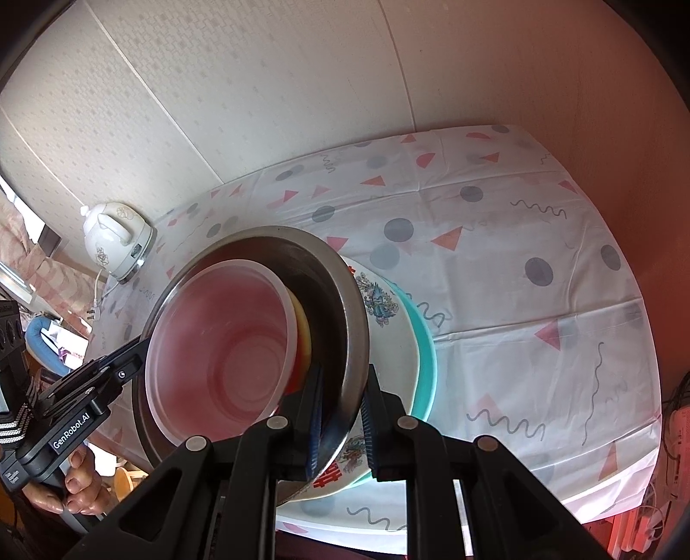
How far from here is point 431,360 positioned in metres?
0.188

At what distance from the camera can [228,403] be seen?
0.164 m

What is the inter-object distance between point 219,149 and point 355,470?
0.529m

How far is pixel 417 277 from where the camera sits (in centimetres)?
23.6

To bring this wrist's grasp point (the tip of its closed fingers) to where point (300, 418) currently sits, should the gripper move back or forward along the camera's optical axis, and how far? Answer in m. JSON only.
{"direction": "back", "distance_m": 0.047}

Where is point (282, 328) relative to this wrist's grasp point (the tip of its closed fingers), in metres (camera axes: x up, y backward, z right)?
(0.019, -0.039, -0.038)

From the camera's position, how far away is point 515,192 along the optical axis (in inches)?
9.38

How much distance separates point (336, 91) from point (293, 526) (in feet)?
1.835

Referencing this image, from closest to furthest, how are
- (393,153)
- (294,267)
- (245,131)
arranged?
1. (294,267)
2. (393,153)
3. (245,131)

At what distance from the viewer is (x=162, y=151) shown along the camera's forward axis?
37.8 centimetres

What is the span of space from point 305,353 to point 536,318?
0.633ft

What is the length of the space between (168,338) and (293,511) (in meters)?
0.172

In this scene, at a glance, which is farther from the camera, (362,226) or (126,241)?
(126,241)

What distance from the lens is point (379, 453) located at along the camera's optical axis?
0.070m

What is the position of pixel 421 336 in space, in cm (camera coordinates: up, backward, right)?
(-2.8, -20.0, 6.4)

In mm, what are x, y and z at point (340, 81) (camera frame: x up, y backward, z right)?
(351, -315, 2)

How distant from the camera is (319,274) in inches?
5.52

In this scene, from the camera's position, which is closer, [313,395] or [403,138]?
[313,395]

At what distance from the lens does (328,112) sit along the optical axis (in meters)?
0.366

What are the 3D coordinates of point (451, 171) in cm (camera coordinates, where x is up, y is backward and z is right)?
(16.5, -28.5, 14.2)

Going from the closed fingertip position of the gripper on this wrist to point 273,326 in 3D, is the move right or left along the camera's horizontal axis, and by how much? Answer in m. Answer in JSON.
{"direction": "left", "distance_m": 0.045}

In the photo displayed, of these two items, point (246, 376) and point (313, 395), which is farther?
point (246, 376)

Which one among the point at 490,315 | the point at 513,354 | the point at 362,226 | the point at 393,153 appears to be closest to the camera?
the point at 513,354

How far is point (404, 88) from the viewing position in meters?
0.323

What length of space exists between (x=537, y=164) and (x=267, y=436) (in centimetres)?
40.0

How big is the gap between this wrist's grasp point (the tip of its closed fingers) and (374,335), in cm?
6.4

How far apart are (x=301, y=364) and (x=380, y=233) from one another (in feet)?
0.635
